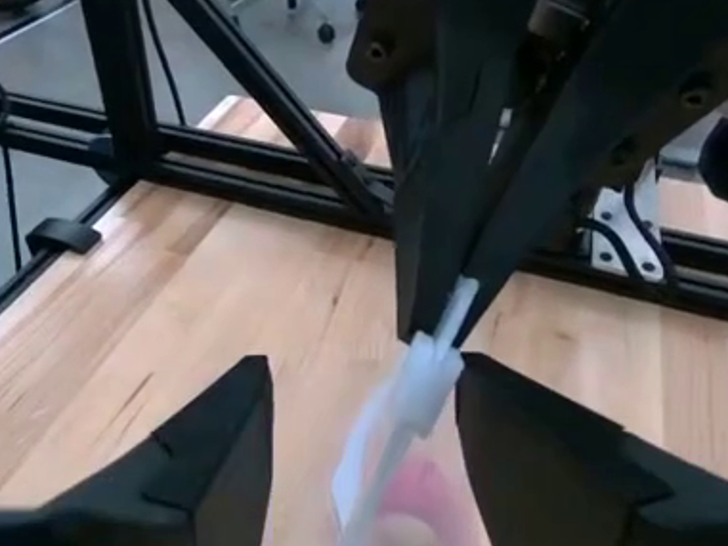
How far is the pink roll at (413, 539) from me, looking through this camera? 33.0 centimetres
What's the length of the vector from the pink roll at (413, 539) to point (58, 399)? 23.4 centimetres
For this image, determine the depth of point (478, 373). 9.8 centimetres
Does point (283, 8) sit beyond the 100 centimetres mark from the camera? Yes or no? yes
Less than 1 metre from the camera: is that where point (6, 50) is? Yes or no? no
